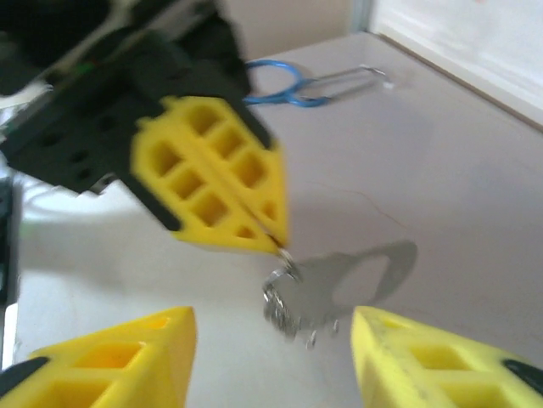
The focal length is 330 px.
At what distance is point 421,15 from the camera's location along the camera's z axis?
2.110 ft

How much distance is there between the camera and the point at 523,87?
0.518 metres

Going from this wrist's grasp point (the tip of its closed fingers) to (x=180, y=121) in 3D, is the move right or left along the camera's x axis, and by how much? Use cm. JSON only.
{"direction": "left", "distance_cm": 3.2}

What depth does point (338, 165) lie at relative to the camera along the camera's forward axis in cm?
46.2

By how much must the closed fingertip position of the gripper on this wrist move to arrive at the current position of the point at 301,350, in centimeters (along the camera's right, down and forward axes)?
(2.8, 10.0, 21.0)

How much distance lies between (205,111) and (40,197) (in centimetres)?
43.9

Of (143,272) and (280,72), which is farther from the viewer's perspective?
(280,72)

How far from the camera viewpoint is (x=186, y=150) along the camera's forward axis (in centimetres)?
11.4

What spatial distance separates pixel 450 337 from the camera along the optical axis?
2.84 inches

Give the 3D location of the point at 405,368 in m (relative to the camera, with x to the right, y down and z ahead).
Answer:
(0.025, 0.030, 0.061)

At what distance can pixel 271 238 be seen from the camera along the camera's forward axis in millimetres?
121

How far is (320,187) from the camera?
436mm

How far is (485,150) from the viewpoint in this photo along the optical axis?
470 mm

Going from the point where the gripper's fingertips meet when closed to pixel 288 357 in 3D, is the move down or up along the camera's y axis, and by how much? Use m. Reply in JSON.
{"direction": "down", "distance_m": 0.105}

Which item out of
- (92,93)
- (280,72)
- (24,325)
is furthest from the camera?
(280,72)

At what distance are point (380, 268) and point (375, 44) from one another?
1.774ft

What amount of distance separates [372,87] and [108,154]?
565mm

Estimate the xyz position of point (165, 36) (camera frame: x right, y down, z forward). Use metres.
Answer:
(-0.038, -0.060, 0.119)

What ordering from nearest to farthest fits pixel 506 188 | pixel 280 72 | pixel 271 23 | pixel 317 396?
1. pixel 317 396
2. pixel 506 188
3. pixel 280 72
4. pixel 271 23

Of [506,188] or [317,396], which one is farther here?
[506,188]

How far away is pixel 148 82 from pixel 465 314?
34.1cm

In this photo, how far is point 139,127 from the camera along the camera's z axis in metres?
0.115

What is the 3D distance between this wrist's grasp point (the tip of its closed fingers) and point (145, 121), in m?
0.080

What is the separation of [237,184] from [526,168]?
0.484 m

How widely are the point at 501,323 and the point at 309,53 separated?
1.894ft

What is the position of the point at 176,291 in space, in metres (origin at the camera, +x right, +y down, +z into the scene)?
(-0.097, 0.091, 0.348)

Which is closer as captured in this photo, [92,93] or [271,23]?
[92,93]
